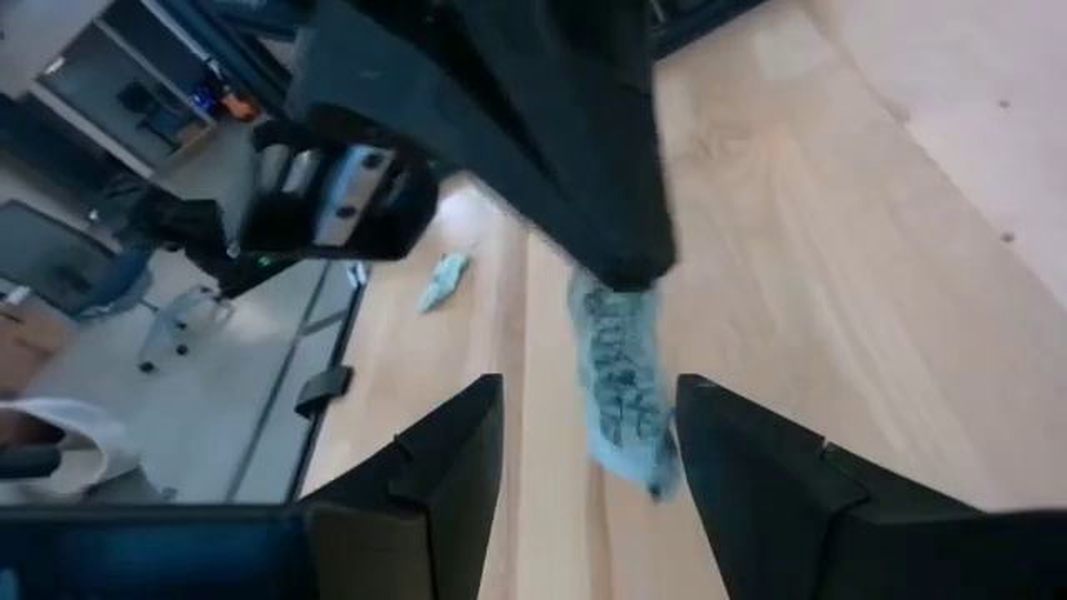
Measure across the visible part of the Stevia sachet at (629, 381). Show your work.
Real span ≈ 1.5 cm
Edge pixels: (585, 387), (661, 377)
Apparent span = sqrt((661 - 585)^2 + (387 - 377)^2) = 77 px
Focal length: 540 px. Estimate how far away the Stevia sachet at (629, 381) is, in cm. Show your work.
Depth = focal length * real span / apparent span = 540 * 1.5 / 77 = 10.5 cm
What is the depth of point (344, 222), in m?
0.158
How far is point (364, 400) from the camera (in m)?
0.389
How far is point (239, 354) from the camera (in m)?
2.697
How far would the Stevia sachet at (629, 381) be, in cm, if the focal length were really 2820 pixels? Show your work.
Depth = focal length * real span / apparent span = 2820 * 1.5 / 77 = 54.9 cm
